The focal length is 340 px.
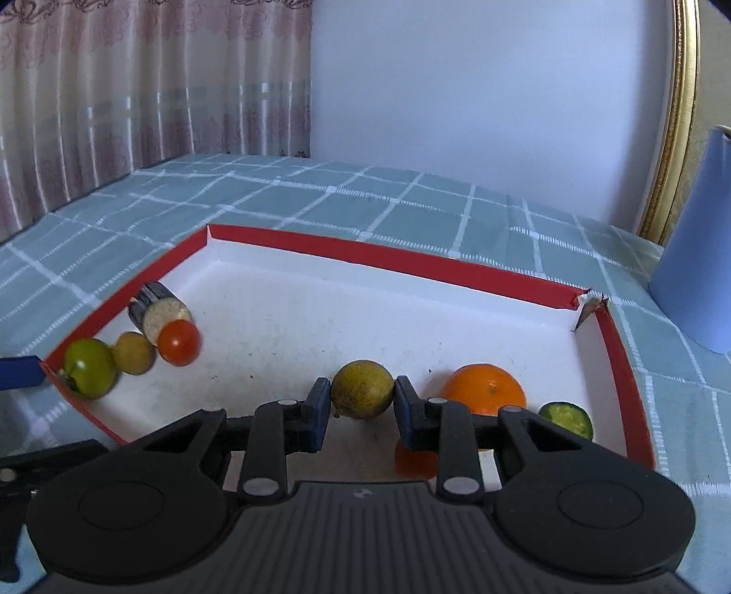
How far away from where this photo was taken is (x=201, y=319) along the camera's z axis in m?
0.219

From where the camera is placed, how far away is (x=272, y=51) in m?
0.978

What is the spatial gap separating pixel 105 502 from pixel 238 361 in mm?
151

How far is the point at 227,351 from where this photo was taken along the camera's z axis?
196 mm

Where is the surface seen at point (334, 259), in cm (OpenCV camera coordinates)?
(-2.0, -3.4, 25.5)

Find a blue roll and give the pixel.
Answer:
[695,256]

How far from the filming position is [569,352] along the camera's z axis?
8.14 inches

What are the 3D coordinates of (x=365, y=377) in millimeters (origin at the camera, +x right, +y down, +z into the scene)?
(2, 28, 128)

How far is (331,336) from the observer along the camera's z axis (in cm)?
21.3

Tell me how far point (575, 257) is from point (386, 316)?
0.875ft

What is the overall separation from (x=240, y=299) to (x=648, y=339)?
35.1 centimetres

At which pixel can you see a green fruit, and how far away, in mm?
(567, 418), 134 mm

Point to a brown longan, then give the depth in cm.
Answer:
(134, 353), 16.3 cm

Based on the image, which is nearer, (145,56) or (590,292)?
(590,292)

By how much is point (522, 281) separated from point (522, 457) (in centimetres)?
18.8

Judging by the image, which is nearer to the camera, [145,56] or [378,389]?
[378,389]

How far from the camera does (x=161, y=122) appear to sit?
0.828 m

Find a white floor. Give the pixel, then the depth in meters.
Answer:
(366, 311), 0.235 meters

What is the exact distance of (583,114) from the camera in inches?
26.65

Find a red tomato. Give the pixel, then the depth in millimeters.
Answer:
(179, 343), 174 millimeters

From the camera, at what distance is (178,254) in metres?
0.240

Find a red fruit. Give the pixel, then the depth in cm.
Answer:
[414,459], 13.4 cm

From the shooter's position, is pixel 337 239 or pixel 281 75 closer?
pixel 337 239
